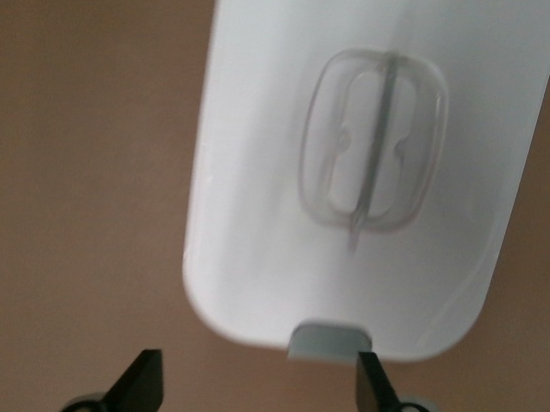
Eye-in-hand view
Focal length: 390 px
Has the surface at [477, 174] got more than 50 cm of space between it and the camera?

Nope.

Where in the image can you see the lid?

[382, 276]

